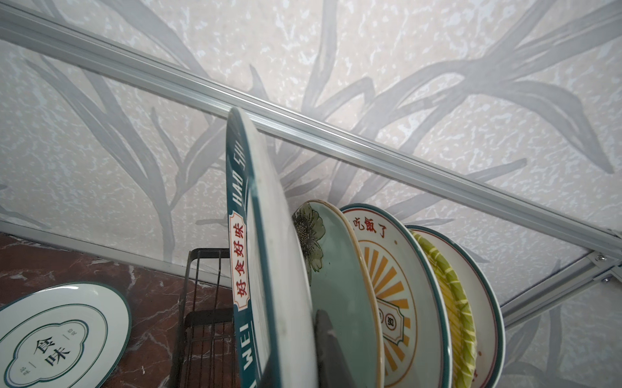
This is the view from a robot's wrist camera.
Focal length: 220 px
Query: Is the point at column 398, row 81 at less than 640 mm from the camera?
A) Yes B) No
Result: A
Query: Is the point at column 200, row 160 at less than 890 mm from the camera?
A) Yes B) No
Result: A
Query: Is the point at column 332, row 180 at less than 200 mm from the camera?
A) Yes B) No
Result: B
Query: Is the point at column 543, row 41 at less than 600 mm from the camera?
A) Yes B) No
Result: A
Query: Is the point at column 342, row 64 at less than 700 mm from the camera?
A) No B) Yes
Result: B
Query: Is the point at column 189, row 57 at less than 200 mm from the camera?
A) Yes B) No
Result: B
